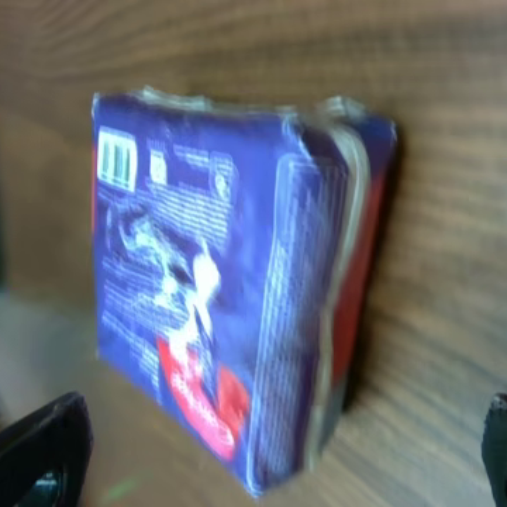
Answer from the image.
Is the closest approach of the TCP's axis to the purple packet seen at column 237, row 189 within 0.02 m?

no

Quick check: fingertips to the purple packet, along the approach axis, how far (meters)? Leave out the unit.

0.060

